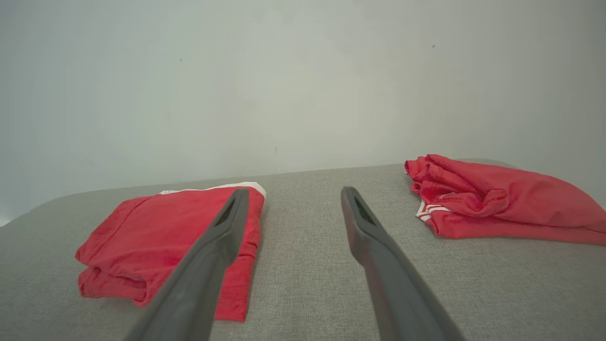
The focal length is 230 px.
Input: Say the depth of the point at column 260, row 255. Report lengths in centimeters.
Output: 26.6
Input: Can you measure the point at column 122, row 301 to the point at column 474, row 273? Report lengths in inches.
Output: 14.0
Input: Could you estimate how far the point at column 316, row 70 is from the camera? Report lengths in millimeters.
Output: 537
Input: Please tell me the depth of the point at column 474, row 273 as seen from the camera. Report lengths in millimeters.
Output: 219
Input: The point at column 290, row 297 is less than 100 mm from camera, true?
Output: no
